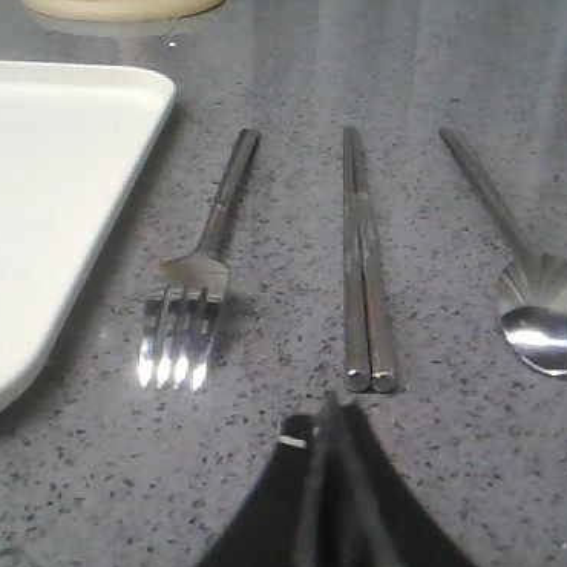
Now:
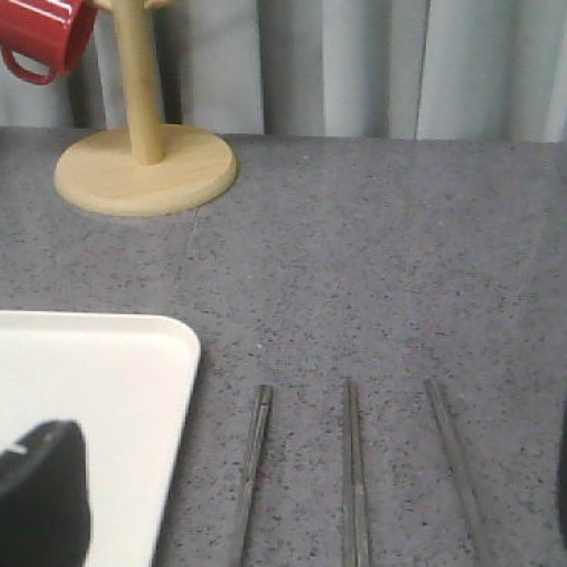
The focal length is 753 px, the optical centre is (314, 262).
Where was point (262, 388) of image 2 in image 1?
[248, 131]
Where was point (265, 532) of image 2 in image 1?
[250, 231]
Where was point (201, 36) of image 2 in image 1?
out of view
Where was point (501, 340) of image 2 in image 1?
[526, 106]
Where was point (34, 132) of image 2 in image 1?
out of view
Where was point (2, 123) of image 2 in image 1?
out of view
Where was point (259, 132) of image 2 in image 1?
out of view
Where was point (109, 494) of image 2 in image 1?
[59, 198]
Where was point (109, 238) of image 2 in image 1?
[78, 34]
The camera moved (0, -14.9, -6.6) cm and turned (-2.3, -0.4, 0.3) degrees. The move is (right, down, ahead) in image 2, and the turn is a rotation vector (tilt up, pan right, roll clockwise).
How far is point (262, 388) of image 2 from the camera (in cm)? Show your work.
Same point in image 1: (248, 131)
Lens distortion: small
Corrected for the turn = (248, 131) rotated by (2.3, 0.4, -0.3) degrees = (252, 100)
Shift in y = 100 - 388 = -288 px
Pixels from centre = 100 - 262 = -162 px
Depth = (focal length * move down - pixels from centre * move ahead) / shift = (753 * (-14.9) - (-162) * (-6.6)) / (-288) = (-11219.7 - 1069.2) / (-288) = -12288.9 / (-288) = 42.7 cm
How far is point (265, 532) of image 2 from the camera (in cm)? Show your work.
Same point in image 1: (250, 231)
Lens distortion: small
Corrected for the turn = (250, 231) rotated by (2.3, 0.4, -0.3) degrees = (255, 201)
Shift in y = 201 - 532 = -331 px
Pixels from centre = 201 - 262 = -61 px
Depth = (focal length * move down - pixels from centre * move ahead) / shift = (753 * (-14.9) - (-61) * (-6.6)) / (-331) = (-11219.7 - 402.6) / (-331) = -11622.3 / (-331) = 35.1 cm
